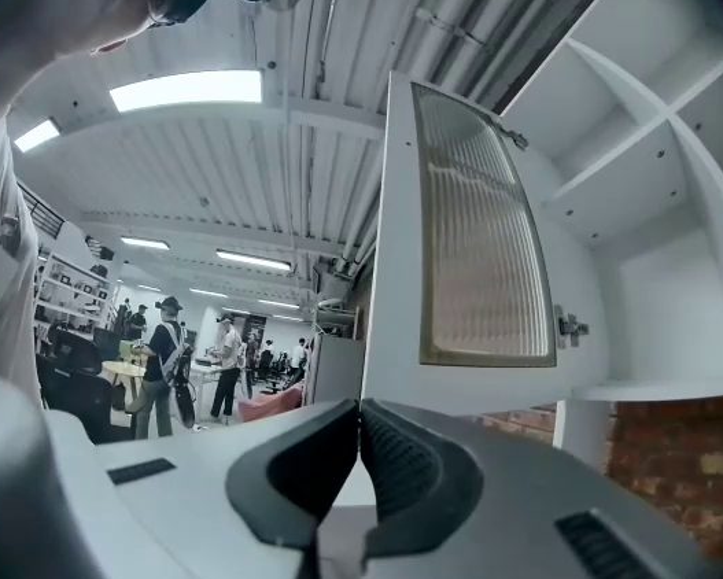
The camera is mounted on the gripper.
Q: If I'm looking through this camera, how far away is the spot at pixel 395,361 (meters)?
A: 0.172 meters
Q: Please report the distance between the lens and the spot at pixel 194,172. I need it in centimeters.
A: 177.4 centimeters
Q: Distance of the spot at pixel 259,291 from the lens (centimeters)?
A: 342.4 centimeters
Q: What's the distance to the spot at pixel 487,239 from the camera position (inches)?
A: 9.4 inches
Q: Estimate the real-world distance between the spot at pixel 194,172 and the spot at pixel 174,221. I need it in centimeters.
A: 132.7 centimeters
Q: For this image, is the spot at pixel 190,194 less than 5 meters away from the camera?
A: yes
